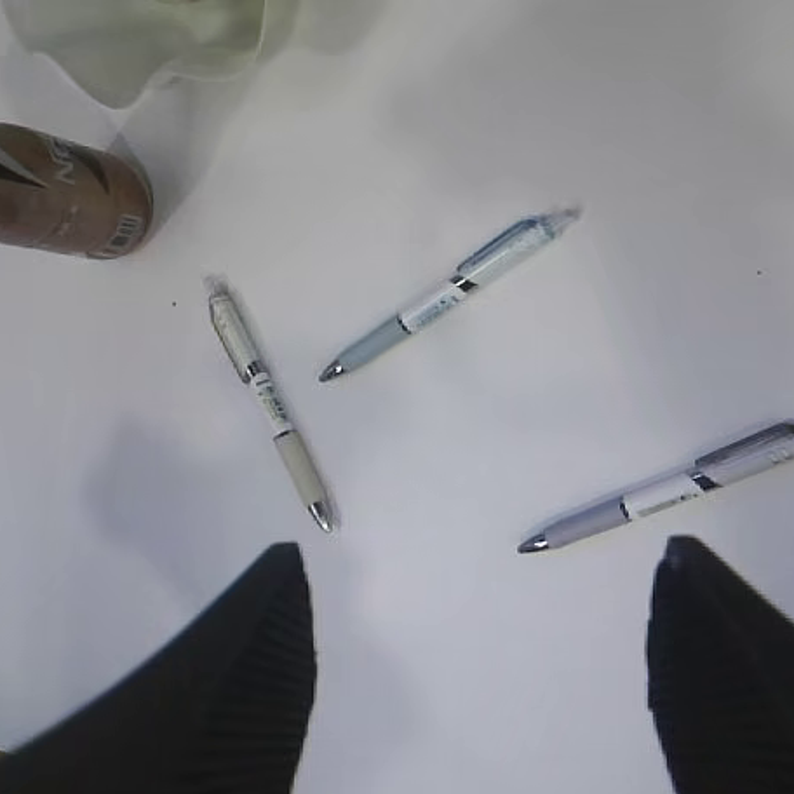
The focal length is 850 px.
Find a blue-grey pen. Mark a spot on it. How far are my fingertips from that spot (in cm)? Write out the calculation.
Where the fingertips would meet: pixel (474, 563), depth ≈ 12.1 cm
Blue-grey pen: pixel (538, 230), depth ≈ 38.9 cm
Forward = object depth - fingertip depth = 38.9 - 12.1 = 26.8 cm
Right of the fingertips ≈ 2.7 cm
Down from the fingertips ≈ -9.6 cm
Total distance = √(forward² + right² + down²) = √(26.8² + 2.7² + (-9.6)²) = 28.6 cm
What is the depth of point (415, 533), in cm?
42.2
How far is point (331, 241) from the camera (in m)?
0.43
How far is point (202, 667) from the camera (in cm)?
8.5
